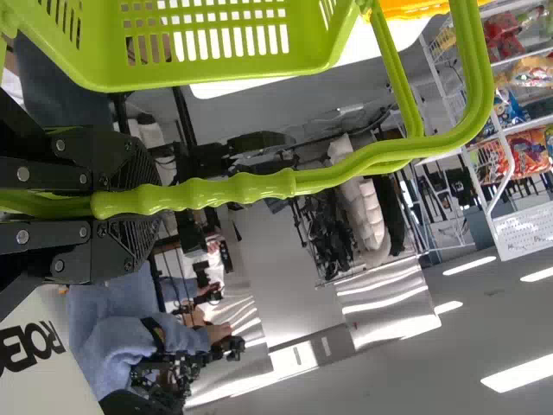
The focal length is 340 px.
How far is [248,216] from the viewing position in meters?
5.11

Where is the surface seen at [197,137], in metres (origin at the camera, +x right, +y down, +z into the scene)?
(-0.677, -0.581, 2.932)

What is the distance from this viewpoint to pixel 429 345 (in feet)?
13.04

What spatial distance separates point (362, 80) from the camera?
2812mm

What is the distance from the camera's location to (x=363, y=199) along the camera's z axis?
322.5cm

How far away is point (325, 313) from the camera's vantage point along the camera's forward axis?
501.3 centimetres

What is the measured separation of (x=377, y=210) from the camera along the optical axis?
3.22m

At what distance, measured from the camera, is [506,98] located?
4.912ft

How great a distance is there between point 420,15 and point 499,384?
131.07 inches

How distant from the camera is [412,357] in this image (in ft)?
12.46

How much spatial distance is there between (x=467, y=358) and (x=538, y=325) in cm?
101.0

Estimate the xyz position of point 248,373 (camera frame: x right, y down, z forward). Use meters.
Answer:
(-0.301, 1.862, 3.704)

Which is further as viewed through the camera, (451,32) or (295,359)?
(295,359)

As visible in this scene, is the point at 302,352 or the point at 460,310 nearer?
the point at 302,352

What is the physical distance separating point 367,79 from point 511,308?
365.5 cm

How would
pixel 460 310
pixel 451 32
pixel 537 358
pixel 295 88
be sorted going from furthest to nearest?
pixel 460 310
pixel 537 358
pixel 295 88
pixel 451 32

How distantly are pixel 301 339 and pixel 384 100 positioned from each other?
2.69 meters

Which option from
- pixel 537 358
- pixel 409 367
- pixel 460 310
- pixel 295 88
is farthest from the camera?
pixel 460 310

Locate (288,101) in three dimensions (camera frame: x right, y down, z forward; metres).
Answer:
(0.102, -0.848, 2.805)

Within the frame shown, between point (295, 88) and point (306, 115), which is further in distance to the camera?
point (306, 115)

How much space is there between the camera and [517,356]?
3154 millimetres

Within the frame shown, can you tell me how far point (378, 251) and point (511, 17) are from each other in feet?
7.29

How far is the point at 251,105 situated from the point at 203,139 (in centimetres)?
58.9
